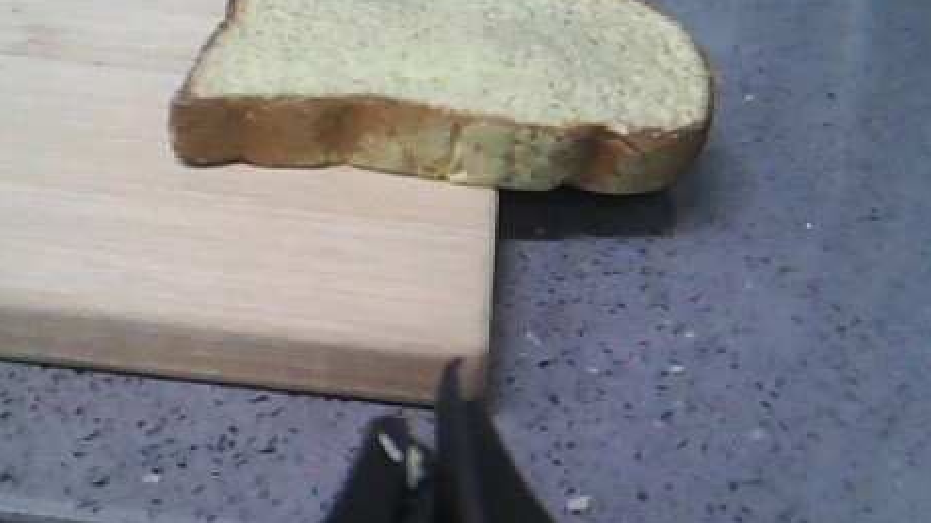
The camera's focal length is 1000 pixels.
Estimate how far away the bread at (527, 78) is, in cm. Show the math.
Actual size ≈ 14.1 cm
Opposite edges: (200, 53), (711, 93)
Apparent size = √((711 − 200)² + (93 − 53)²) = 513 px
Depth = focal length × actual size / apparent size = 1000 × 14.1 / 513 = 27.5 cm
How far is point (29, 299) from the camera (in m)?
0.20
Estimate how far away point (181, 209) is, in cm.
23.5
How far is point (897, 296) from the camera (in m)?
0.25
